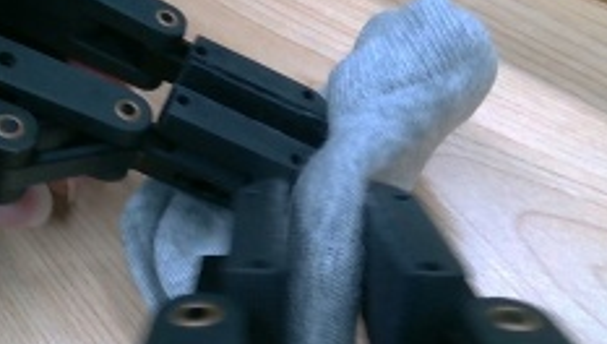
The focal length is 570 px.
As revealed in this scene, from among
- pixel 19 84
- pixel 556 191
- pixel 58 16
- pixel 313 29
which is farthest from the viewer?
pixel 313 29

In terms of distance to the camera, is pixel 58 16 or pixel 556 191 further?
pixel 556 191

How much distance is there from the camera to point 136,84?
0.134 meters

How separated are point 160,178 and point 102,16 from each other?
0.040 metres

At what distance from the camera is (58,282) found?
0.148 m

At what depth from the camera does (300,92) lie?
0.396 ft

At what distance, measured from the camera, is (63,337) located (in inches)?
5.43

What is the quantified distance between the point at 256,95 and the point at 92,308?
0.074 m

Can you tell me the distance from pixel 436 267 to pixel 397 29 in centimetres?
4.4

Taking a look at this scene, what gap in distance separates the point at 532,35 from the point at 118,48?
5.00 inches

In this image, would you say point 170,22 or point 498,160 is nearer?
point 170,22

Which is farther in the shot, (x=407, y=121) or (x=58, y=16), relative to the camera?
(x=58, y=16)

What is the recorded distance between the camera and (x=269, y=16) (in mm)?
207

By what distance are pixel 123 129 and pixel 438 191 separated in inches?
3.31

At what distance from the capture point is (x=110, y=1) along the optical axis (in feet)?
0.396

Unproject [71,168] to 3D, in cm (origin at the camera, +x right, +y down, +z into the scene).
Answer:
(-4.5, -0.1, 10.9)

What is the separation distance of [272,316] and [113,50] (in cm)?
8.3

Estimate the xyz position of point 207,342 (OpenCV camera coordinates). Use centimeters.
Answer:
(-1.1, 1.9, 6.1)

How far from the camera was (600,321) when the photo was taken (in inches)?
4.94

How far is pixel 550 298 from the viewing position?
130mm

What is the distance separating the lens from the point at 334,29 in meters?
0.198

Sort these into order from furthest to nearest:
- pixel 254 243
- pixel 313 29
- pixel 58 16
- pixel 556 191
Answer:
1. pixel 313 29
2. pixel 556 191
3. pixel 58 16
4. pixel 254 243

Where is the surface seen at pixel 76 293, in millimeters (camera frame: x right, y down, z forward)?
(-60, 32, 145)
